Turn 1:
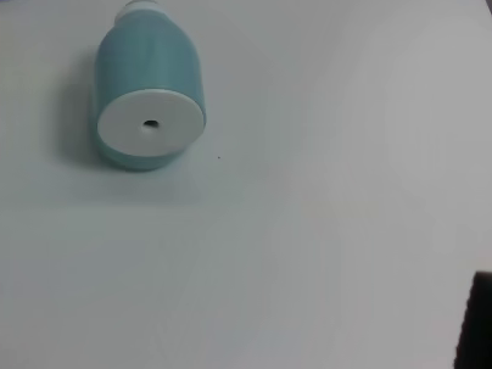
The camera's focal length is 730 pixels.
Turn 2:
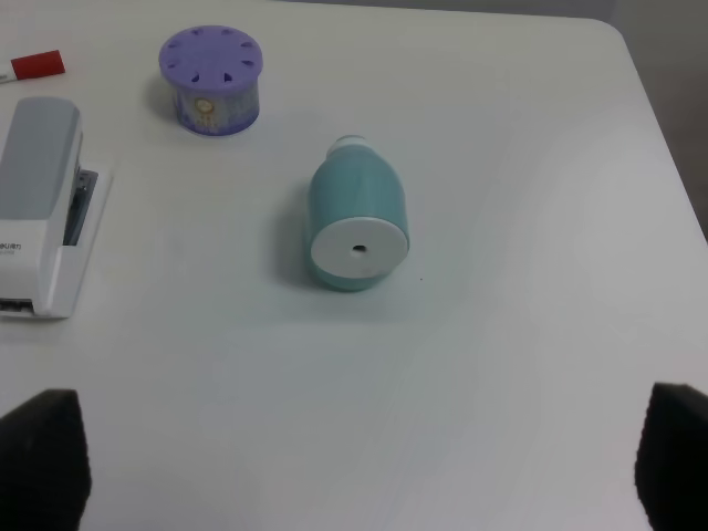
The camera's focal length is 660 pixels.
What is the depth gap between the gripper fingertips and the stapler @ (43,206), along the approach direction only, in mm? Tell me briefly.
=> Looks like 276mm.
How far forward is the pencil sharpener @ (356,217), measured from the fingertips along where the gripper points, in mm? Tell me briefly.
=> Around 256mm forward.
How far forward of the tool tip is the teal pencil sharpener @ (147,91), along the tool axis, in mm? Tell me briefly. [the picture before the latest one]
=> Roughly 255mm.
